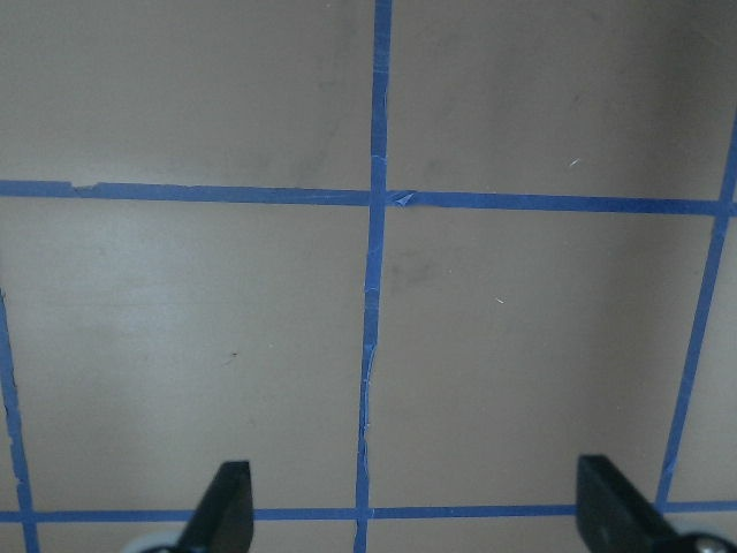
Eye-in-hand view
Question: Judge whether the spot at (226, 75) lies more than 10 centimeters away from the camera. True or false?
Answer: True.

